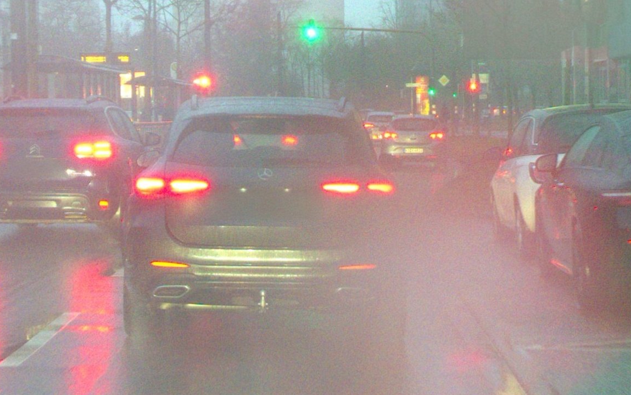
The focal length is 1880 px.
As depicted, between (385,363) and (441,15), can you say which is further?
(441,15)

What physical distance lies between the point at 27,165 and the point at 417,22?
9592 millimetres

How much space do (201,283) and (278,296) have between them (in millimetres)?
471

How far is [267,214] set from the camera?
37.3 feet

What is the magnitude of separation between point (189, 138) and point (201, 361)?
1.35m

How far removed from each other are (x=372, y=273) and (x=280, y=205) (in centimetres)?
68

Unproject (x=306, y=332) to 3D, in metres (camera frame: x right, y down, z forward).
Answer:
(-0.05, 0.80, 11.33)

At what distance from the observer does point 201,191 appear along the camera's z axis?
37.3ft

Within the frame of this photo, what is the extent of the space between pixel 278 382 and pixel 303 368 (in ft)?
0.56

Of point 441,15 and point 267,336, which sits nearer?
point 267,336

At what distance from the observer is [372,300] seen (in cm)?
1136

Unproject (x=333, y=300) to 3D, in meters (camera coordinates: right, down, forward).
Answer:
(0.11, 0.61, 11.29)

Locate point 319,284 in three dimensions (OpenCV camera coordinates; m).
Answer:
(0.03, 0.52, 11.34)

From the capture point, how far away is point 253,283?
1135cm

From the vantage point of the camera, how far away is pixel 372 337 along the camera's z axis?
1137 cm

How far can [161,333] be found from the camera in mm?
11289

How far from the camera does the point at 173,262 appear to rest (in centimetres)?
1132

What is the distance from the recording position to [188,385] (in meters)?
11.2

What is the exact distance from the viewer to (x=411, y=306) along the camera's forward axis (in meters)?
11.4

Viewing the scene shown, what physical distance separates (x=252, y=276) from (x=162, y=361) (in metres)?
0.75
